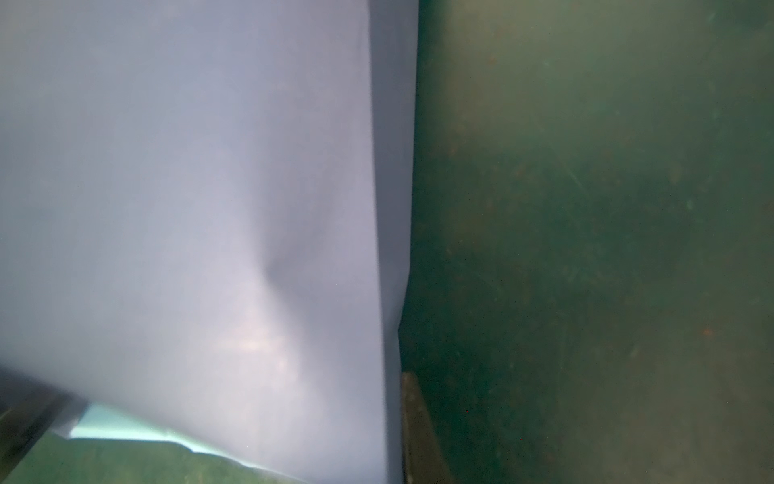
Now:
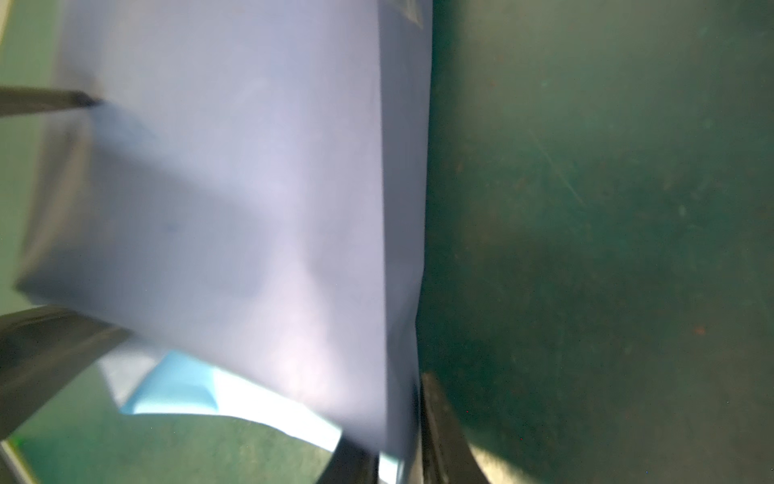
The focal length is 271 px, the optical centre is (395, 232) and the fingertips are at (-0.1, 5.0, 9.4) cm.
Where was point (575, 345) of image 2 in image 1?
[577, 348]
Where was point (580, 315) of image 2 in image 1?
[583, 315]
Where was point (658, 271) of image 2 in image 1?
[664, 268]
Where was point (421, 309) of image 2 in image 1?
[406, 311]
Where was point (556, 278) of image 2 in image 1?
[558, 275]
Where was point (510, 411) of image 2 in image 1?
[507, 423]
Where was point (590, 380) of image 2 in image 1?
[593, 386]
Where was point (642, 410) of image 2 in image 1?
[648, 418]
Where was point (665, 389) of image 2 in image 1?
[672, 395]
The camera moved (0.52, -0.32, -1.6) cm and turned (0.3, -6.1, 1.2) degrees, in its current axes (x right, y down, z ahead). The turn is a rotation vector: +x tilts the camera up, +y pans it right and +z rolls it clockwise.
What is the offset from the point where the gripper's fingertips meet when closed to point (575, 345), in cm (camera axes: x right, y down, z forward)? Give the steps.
Match in image 1: (577, 348)
Lens distortion: small
Without the rotation = (577, 348) rotated by (-0.3, 6.1, -1.2) degrees = (626, 355)
Disparity in x = 626 − 575 = 51 px
Pixels from centre = 626 − 395 = 231 px
Depth = (focal length × move right − pixels from centre × move ahead) / disparity = (271 × 0.52 − 231 × (-1.6)) / 51 = (140.92 − (-369.6)) / 51 = 510.52 / 51 = 10.0 cm
Right of the camera ≈ 6.6 cm
Down from the camera ≈ 3.9 cm
Offset = (right, down, depth) − fingertips = (6.6, 3.9, 10.0) − (-0.1, 5.0, 9.4) = (6.7, -1.1, 0.6) cm
Would the fingertips close on that exact spot? no
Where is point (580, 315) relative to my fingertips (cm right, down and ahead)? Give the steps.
Match in image 1: (583, 315)
Lens distortion: small
Without the rotation = (583, 315) rotated by (-0.3, 6.1, -1.2) degrees = (632, 319)
Disparity in x = 632 − 580 = 52 px
Pixels from centre = 632 − 395 = 237 px
Depth = (focal length × move right − pixels from centre × move ahead) / disparity = (271 × 0.52 − 237 × (-1.6)) / 52 = (140.92 − (-379.2)) / 52 = 520.12 / 52 = 10.0 cm
Right of the camera ≈ 6.8 cm
Down from the camera ≈ 2.9 cm
Offset = (right, down, depth) − fingertips = (6.8, 2.9, 10.0) − (-0.1, 5.0, 9.4) = (6.9, -2.1, 0.6) cm
Would the fingertips close on that exact spot? no
